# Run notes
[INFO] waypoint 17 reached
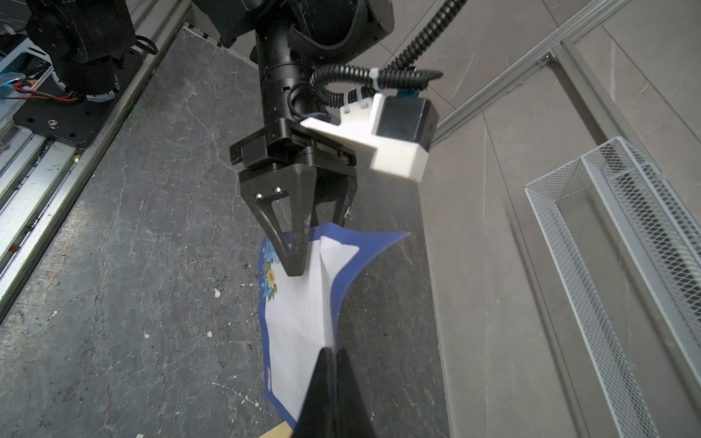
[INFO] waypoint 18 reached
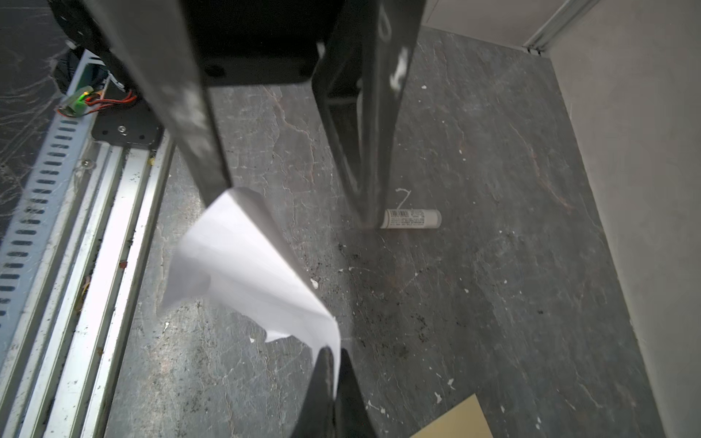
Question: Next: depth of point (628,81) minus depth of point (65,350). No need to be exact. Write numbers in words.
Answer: twenty centimetres

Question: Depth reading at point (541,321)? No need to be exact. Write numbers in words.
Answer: thirty-six centimetres

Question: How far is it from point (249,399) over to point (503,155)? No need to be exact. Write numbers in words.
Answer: fifty-two centimetres

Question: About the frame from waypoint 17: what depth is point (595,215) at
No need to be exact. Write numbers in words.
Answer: forty-five centimetres

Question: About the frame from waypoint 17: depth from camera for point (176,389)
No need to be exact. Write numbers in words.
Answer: thirty centimetres

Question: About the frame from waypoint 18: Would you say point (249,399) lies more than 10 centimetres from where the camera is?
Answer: yes

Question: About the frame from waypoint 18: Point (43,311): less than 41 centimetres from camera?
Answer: yes

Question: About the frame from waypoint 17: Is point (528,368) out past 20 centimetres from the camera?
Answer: yes

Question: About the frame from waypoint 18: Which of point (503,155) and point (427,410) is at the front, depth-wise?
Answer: point (427,410)

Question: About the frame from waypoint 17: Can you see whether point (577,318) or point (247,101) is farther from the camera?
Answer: point (247,101)

